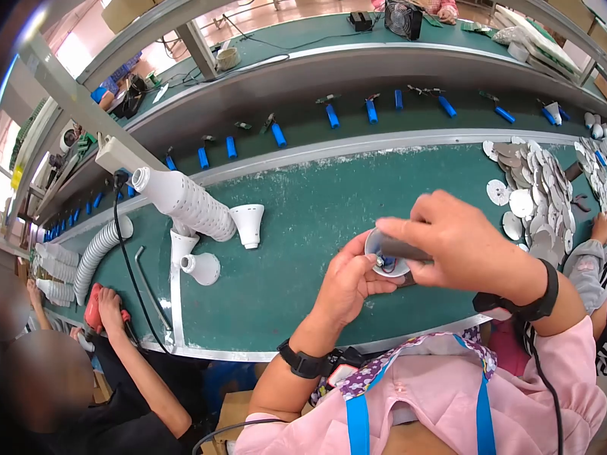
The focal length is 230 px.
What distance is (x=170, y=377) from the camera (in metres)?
0.549

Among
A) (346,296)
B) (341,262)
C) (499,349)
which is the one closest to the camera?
(346,296)

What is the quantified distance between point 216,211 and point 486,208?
522mm

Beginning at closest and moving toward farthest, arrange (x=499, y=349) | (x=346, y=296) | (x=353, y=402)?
(x=353, y=402)
(x=346, y=296)
(x=499, y=349)

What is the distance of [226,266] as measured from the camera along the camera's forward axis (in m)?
0.438

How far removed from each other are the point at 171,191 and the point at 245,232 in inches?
6.30

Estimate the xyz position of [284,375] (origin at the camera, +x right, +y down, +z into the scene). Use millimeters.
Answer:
(-30, 191, 259)

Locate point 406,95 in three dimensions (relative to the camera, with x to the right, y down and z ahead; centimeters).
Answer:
(25.7, -34.6, 49.1)

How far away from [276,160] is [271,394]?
1.431 feet

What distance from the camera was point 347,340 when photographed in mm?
355

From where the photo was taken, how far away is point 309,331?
10.27 inches

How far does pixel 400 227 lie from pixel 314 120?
1.408 feet

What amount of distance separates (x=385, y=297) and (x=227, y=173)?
422 millimetres

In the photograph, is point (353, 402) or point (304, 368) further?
point (304, 368)

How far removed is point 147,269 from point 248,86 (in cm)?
52.8

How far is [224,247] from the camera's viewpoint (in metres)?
0.453

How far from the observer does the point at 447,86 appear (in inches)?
18.40

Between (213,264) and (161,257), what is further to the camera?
(161,257)

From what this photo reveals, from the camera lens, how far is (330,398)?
20.4 centimetres

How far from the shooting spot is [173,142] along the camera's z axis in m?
0.593

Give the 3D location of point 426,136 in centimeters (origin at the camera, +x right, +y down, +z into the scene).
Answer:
(26.8, -20.5, 43.6)

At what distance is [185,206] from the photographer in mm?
314

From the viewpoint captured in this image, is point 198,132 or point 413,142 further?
point 198,132
